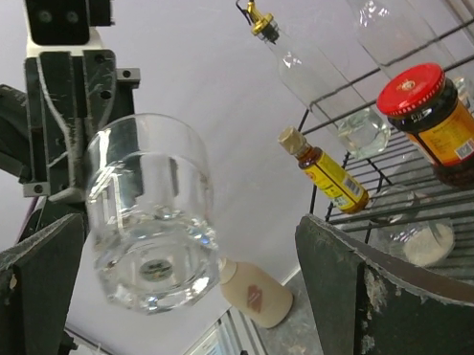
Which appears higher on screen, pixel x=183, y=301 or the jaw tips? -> The jaw tips are higher in the picture.
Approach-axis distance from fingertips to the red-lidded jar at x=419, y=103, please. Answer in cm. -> Something like 19.6 centimetres.
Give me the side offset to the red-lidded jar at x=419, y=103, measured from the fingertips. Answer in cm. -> Should be 22.0 centimetres to the right.
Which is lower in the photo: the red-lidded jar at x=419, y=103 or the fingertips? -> In the photo, the fingertips appear lower than the red-lidded jar at x=419, y=103.
